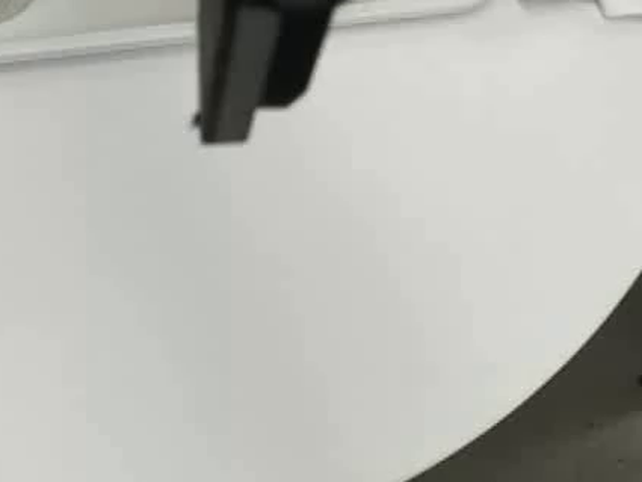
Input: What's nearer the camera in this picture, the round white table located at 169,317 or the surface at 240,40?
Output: Should be the surface at 240,40.
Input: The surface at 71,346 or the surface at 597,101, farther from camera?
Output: The surface at 597,101, by depth.
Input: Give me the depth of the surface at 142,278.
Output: The surface at 142,278 sits about 66.5 cm away.
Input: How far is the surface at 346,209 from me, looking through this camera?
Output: Approximately 70.4 cm.
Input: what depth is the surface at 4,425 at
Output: I'd estimate 62.1 cm.
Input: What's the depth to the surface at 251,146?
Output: It's about 70.8 cm away.
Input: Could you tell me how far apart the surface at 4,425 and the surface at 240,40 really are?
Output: Close to 53.9 cm.
